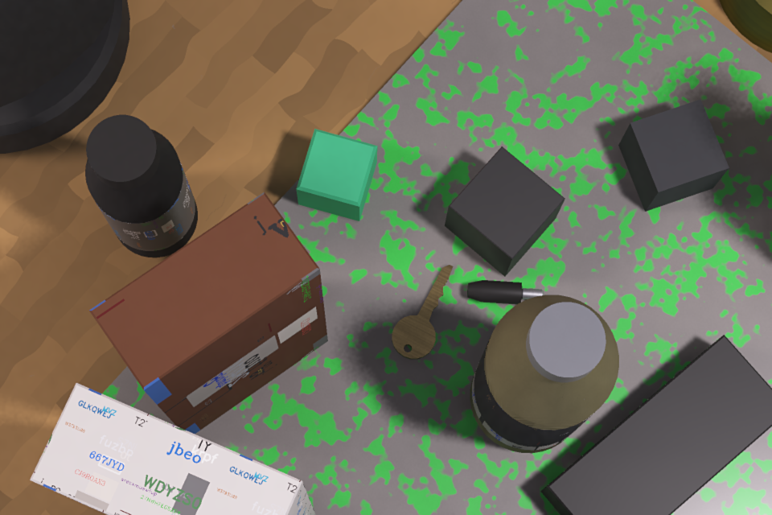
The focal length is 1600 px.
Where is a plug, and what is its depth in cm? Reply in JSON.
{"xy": [500, 291], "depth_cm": 77.9}
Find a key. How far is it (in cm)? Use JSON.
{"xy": [420, 323], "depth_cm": 78.3}
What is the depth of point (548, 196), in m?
0.761
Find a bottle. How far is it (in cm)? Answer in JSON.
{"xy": [140, 187], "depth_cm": 69.9}
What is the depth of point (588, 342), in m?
0.627
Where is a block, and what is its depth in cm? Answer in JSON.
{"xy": [337, 175], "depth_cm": 77.0}
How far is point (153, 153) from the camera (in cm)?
68.6
